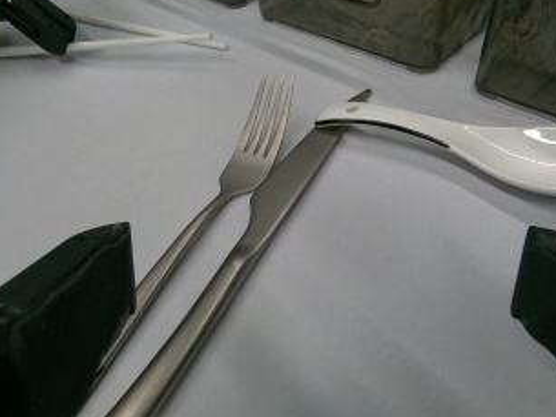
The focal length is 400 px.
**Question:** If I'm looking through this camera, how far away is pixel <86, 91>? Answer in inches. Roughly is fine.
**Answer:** Depth: 11 inches.

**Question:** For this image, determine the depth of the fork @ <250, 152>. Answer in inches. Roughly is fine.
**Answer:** Estimated at 8 inches.

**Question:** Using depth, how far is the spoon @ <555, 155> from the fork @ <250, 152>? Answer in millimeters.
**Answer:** Straight line: 132 millimeters.

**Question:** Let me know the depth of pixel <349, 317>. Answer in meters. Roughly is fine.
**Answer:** The depth is 0.14 meters.

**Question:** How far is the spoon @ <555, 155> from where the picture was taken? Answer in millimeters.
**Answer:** 156 millimeters.

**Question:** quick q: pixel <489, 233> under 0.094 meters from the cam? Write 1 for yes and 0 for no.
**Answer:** 0

